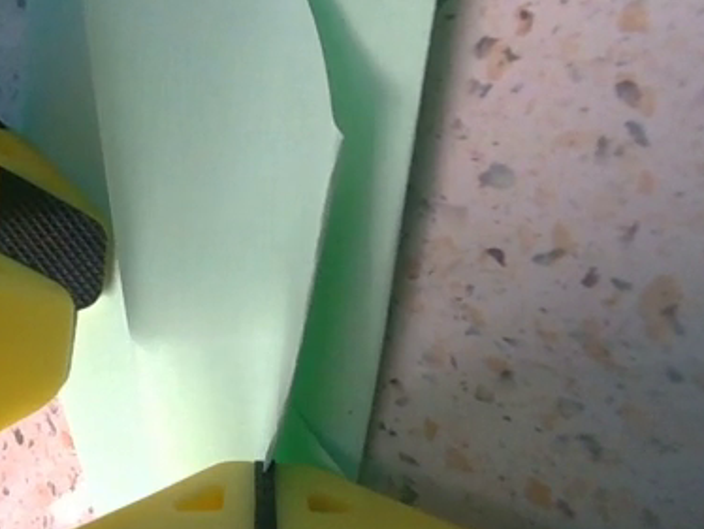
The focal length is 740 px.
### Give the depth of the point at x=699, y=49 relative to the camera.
6.6 cm

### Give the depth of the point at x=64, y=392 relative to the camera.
13.6 cm

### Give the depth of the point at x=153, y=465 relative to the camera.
12.0 cm

